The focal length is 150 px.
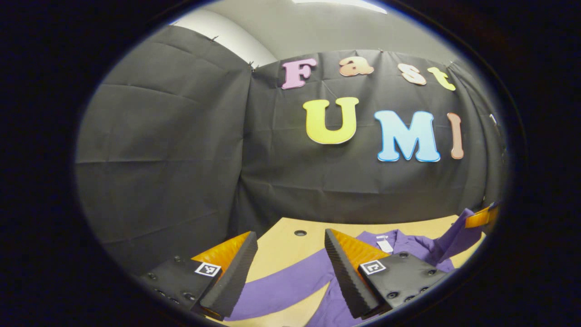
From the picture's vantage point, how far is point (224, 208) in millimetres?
975

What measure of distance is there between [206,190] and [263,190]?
0.417 m

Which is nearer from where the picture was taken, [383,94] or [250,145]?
[383,94]

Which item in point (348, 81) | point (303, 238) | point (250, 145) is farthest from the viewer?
point (250, 145)

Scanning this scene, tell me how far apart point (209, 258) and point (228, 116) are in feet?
3.929

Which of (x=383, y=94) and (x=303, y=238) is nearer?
(x=303, y=238)

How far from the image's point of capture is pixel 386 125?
68.9 centimetres

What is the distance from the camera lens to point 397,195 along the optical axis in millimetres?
630

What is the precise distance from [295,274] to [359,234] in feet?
1.255

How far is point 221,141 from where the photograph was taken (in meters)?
0.997

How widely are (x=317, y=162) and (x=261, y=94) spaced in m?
0.890

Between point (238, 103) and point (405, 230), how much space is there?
62.49 inches

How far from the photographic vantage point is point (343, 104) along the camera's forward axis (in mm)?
844

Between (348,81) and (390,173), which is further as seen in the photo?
(348,81)

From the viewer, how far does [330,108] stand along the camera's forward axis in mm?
887

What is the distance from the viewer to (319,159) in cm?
87.9

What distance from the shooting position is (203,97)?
2.714 feet

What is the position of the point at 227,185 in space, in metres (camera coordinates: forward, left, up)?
(1.030, 0.485, -0.171)

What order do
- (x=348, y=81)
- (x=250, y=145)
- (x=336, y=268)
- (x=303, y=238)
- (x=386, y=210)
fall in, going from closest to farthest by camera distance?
1. (x=336, y=268)
2. (x=303, y=238)
3. (x=386, y=210)
4. (x=348, y=81)
5. (x=250, y=145)

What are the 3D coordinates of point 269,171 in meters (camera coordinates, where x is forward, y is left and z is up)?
(1.038, 0.148, -0.046)

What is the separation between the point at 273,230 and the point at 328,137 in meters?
0.679

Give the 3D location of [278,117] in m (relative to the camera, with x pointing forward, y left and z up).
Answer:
(1.054, 0.088, 0.422)

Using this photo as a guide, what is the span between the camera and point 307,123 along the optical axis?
0.940 m
